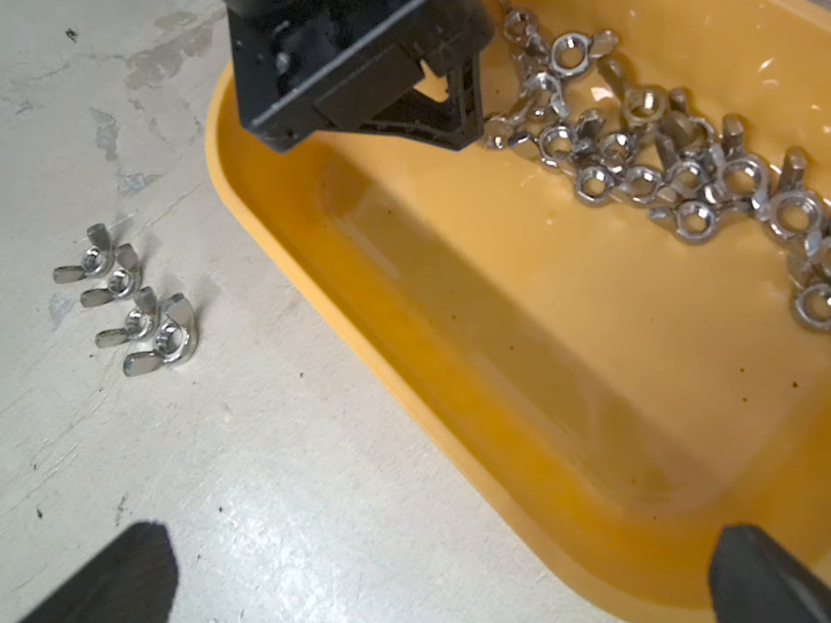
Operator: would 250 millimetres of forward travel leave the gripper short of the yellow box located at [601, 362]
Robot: No
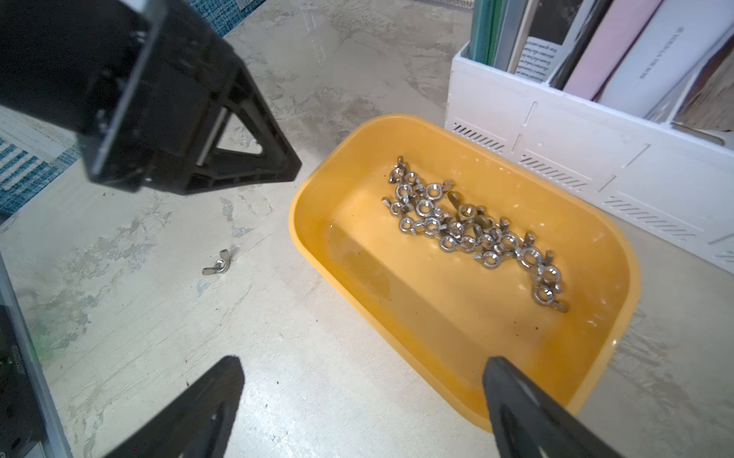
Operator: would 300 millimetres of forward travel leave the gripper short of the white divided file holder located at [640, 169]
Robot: No
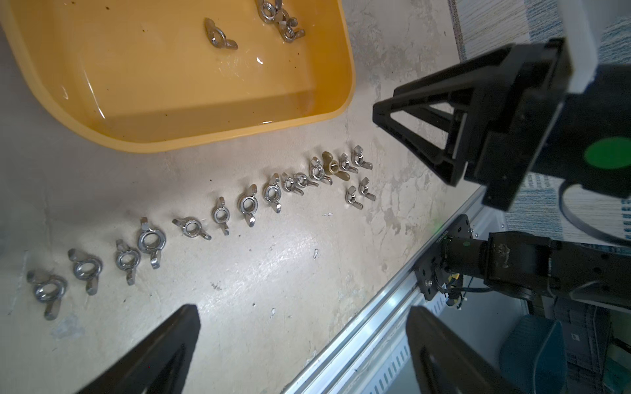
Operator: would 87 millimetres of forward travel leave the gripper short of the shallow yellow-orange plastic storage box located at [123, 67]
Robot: Yes
